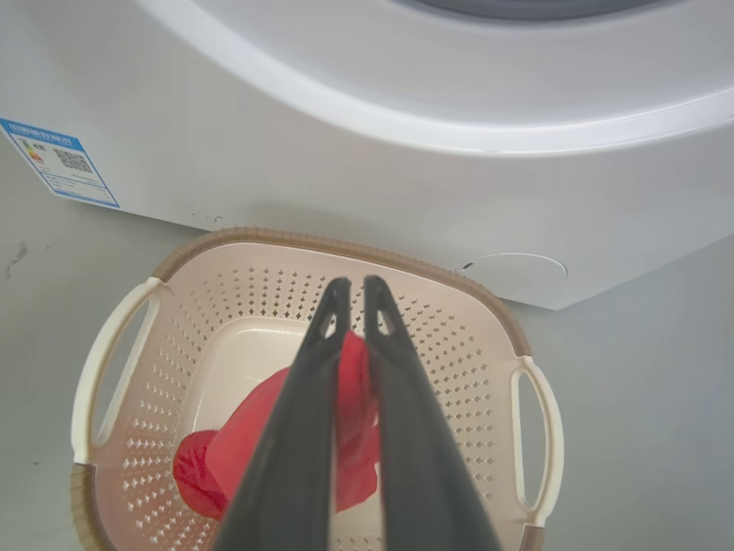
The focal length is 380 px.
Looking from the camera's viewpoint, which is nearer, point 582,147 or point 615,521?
point 582,147

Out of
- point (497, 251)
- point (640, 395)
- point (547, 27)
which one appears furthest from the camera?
point (640, 395)

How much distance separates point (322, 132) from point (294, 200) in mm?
91

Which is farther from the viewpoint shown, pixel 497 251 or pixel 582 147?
pixel 497 251

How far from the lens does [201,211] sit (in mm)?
382

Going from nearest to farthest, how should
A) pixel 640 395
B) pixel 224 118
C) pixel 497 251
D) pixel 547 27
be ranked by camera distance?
pixel 547 27 → pixel 224 118 → pixel 497 251 → pixel 640 395

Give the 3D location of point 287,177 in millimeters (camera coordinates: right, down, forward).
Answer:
(-67, -82, 312)

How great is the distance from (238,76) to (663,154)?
278 mm

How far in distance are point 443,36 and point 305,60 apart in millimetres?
87

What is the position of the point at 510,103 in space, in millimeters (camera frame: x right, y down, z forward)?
(94, -113, 245)

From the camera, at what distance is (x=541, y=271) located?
0.397 metres

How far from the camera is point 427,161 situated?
0.898ft

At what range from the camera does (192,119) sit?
269 mm

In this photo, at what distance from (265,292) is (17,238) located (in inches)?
11.22

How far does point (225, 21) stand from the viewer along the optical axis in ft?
0.717

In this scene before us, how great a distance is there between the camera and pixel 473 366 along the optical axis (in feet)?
1.166

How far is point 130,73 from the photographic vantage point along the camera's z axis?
0.238 m

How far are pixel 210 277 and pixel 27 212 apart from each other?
269 mm

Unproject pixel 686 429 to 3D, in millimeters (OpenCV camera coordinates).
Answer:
(425, 205, 495)

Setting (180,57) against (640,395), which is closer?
(180,57)

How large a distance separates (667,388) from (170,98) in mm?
668

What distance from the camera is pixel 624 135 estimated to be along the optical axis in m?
0.237

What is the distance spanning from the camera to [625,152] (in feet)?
0.796
